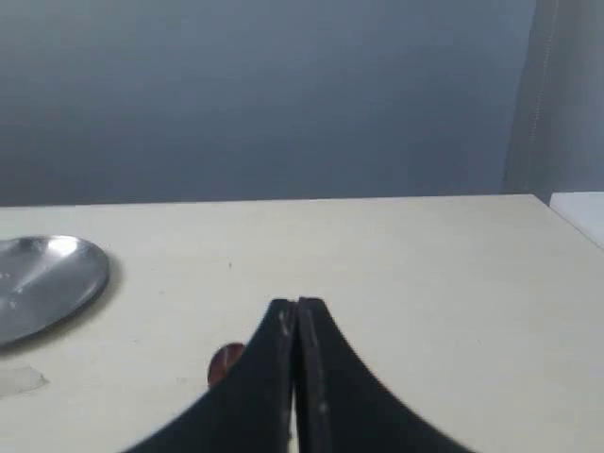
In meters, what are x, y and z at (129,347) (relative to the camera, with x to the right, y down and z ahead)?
(-0.154, 0.127, 0.422)

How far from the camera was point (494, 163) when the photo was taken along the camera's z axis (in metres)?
0.988

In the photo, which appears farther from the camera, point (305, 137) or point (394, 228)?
point (305, 137)

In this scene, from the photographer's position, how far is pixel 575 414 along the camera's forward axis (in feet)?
1.140

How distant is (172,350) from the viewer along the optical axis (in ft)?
1.367

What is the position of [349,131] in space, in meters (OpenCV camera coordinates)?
(0.097, -0.148, 0.916)

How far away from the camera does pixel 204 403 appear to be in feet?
0.235

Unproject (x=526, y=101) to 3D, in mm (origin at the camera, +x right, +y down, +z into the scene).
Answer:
(446, -209, 929)

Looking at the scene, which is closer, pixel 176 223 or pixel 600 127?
pixel 176 223

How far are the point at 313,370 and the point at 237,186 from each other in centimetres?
86.7

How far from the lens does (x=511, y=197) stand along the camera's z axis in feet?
2.283

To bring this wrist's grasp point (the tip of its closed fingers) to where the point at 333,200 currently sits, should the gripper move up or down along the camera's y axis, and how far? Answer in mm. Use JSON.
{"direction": "up", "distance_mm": 41}

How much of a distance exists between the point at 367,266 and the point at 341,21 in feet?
1.632

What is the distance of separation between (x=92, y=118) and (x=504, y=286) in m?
0.738

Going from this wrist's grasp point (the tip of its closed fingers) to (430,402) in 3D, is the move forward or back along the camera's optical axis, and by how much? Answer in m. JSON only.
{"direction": "forward", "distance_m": 0.240}

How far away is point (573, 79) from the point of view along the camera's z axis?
33.18 inches

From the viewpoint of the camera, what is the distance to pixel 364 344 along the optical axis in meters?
0.418

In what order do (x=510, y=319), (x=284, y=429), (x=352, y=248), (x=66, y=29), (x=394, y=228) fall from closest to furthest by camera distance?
(x=284, y=429) → (x=510, y=319) → (x=352, y=248) → (x=394, y=228) → (x=66, y=29)

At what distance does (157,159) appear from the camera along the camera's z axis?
89.8 cm

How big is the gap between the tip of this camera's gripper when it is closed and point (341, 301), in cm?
36.3

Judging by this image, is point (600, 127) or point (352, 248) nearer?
point (352, 248)

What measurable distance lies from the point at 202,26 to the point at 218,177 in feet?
0.916

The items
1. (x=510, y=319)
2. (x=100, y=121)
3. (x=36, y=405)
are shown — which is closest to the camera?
(x=36, y=405)

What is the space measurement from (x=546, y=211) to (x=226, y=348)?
1.627ft

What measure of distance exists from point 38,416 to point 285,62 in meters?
0.671

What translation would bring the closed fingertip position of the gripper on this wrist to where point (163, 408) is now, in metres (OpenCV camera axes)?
(-0.105, 0.123, 0.240)

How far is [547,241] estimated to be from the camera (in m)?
0.580
